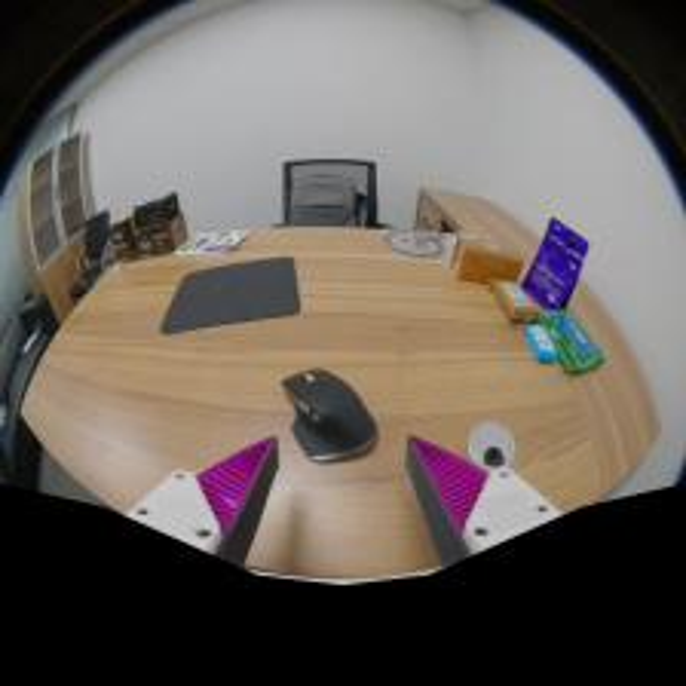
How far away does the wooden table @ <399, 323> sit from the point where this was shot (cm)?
41.6 centimeters

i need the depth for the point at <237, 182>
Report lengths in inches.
59.7 inches

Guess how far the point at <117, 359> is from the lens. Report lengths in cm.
33.7 centimeters

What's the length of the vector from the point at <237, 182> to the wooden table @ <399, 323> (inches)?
69.0 inches

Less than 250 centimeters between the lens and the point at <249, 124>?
yes

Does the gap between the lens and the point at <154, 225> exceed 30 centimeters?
yes

